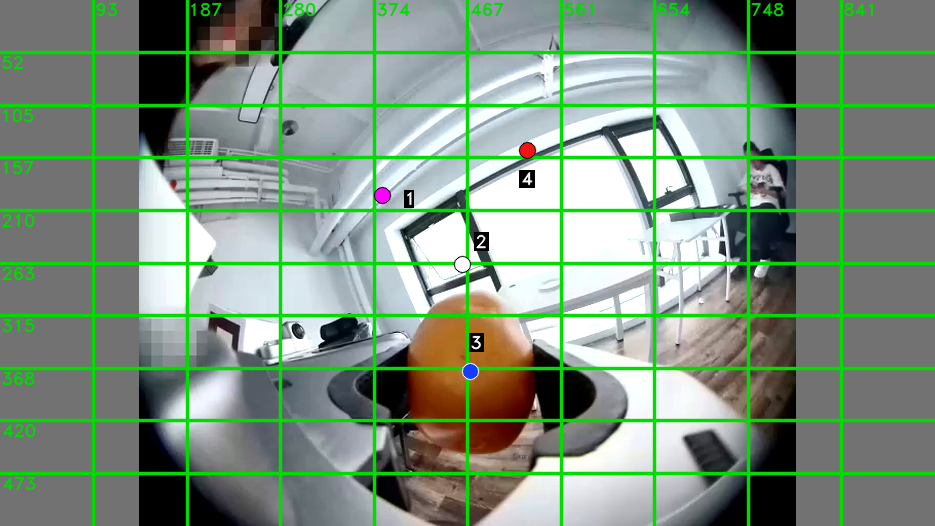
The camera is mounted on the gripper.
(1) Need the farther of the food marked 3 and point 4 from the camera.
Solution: Point 4.
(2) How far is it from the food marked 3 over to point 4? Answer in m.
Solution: Approximately 1.526 metres.
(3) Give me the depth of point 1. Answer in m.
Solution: Approximately 1.307 metres.
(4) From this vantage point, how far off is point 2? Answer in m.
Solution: Approximately 1.653 metres.
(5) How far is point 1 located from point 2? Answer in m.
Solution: Approximately 1.062 metres.
